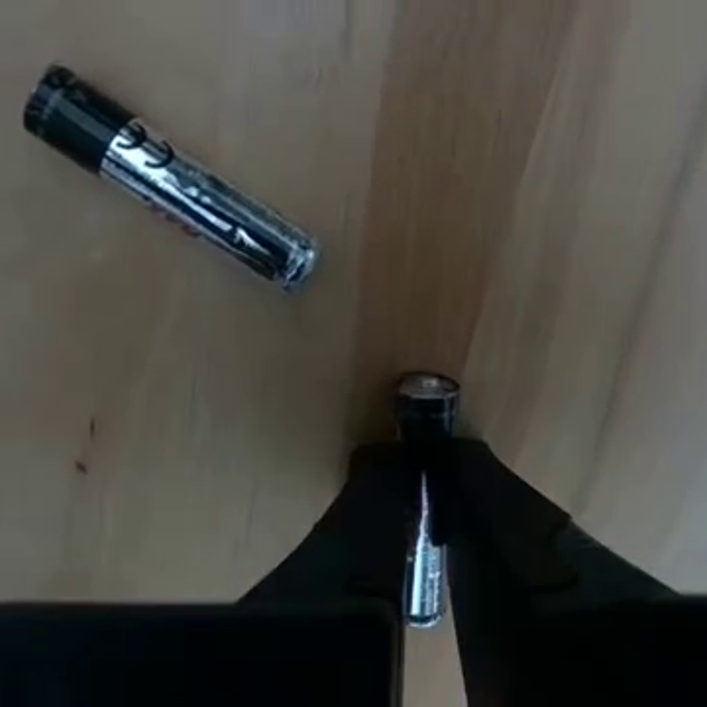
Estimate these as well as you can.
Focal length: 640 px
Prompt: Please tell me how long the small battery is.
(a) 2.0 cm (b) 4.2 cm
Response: b

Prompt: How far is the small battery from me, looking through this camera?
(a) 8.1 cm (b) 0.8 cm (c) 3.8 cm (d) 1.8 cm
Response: a

